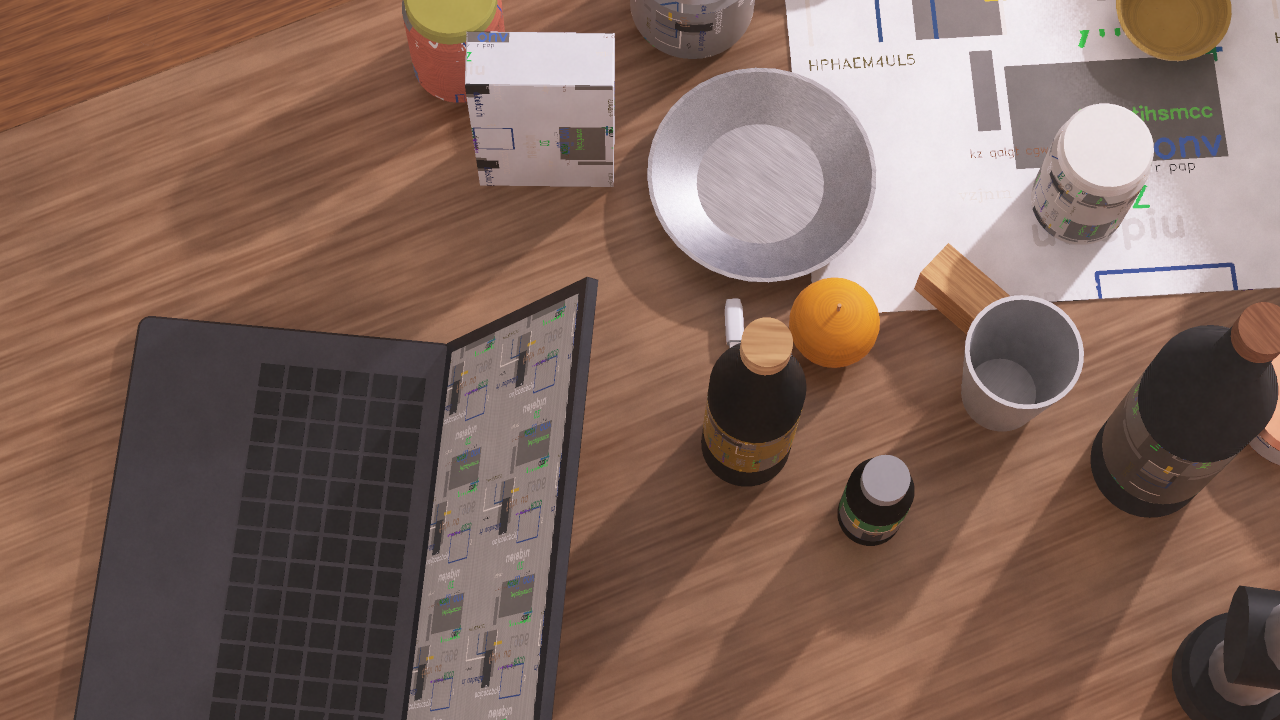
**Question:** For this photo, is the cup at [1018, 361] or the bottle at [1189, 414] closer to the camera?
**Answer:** the bottle

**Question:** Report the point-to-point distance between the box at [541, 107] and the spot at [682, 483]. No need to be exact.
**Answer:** 1 ft

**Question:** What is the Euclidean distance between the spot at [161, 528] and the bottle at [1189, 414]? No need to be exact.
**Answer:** 2 ft

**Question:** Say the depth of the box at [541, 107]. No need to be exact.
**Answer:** 5 ft

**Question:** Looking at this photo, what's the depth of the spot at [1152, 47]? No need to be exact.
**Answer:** 5 ft

